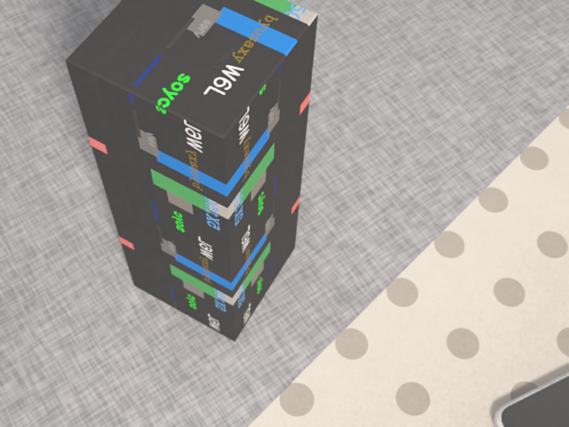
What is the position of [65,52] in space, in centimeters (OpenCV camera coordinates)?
(-15.6, -11.5, 56.5)

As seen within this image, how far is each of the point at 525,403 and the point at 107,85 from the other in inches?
11.36

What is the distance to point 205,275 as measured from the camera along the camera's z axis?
1.314ft

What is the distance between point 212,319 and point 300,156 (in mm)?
113

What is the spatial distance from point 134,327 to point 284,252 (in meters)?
0.10

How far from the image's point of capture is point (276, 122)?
0.33 m

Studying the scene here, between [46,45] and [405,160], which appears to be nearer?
[405,160]

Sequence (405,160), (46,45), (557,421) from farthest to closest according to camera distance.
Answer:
1. (46,45)
2. (405,160)
3. (557,421)

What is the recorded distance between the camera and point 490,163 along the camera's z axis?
530 mm

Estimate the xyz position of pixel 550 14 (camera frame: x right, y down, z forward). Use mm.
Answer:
(201, -150, 600)

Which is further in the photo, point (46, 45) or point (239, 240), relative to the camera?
point (46, 45)

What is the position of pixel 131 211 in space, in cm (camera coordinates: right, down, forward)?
(-7.4, -0.1, 38.6)

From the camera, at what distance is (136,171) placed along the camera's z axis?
13.63 inches

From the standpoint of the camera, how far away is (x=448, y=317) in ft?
1.55

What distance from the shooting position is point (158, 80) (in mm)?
297

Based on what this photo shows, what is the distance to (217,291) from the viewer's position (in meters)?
0.41

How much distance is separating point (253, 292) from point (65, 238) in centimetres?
13.0

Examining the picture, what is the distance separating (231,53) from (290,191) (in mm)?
122

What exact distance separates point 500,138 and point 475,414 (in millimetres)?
194

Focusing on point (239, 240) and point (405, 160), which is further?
point (405, 160)

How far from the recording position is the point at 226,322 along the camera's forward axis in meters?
0.44

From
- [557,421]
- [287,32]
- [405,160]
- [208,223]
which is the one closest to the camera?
[287,32]

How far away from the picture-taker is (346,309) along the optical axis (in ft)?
1.55
